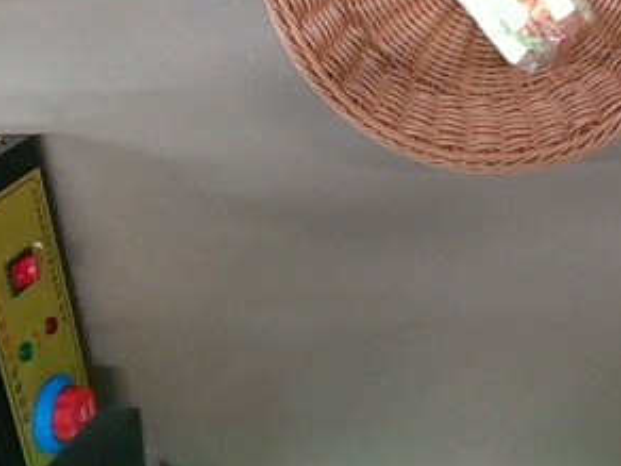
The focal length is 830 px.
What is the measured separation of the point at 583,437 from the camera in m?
0.67

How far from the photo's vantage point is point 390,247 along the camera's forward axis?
0.64 m

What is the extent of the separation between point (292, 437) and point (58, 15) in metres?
0.39

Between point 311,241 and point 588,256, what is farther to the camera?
point 311,241

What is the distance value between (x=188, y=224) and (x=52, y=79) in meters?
0.14

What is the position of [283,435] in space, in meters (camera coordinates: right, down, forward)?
(-0.019, 0.170, 0.731)

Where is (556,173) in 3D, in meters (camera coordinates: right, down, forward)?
(0.178, -0.043, 0.581)

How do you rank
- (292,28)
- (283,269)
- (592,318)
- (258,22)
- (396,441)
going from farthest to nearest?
1. (396,441)
2. (283,269)
3. (592,318)
4. (258,22)
5. (292,28)

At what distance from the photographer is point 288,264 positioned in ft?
2.17

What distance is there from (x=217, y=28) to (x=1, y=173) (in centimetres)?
17.7

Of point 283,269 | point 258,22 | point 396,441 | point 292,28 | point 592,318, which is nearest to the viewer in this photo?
point 292,28

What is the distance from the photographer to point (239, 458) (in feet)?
2.47

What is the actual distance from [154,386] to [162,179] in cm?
18.9

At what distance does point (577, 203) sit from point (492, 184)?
65mm

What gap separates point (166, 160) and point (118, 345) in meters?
0.17

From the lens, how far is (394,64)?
0.56 m

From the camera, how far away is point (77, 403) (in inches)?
27.10

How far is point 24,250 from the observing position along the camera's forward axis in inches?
24.93

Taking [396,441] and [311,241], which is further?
[396,441]

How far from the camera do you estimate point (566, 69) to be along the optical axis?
0.54m

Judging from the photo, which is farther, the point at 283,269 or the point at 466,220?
the point at 283,269

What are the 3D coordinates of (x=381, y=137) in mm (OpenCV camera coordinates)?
(48, -64, 545)

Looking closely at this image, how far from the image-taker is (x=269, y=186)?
2.087 feet
